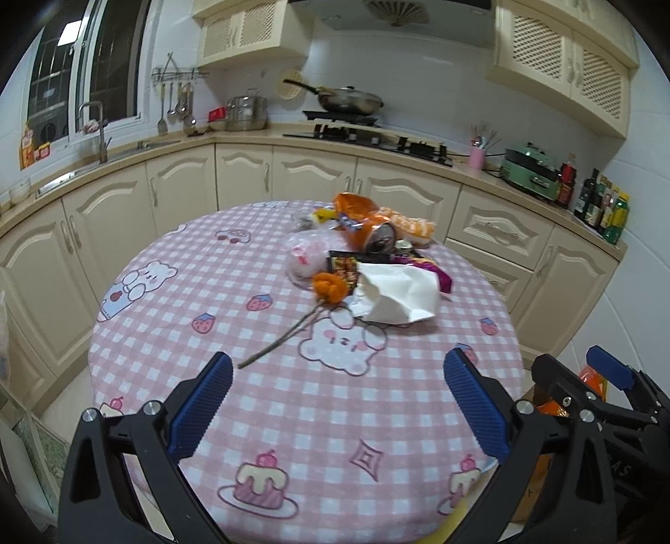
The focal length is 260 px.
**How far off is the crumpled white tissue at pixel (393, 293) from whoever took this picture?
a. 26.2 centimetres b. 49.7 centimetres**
a. 26.2 centimetres

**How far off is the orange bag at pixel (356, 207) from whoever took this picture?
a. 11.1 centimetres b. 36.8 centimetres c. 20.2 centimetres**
b. 36.8 centimetres

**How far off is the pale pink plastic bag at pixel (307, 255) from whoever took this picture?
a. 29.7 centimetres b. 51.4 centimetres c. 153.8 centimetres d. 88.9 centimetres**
a. 29.7 centimetres

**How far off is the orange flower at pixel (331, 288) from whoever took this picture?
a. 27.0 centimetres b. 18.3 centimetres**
a. 27.0 centimetres

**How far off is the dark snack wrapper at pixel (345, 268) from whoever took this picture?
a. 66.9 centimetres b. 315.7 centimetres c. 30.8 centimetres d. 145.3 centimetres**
c. 30.8 centimetres

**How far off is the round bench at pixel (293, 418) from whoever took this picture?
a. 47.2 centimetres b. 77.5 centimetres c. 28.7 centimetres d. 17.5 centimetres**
d. 17.5 centimetres

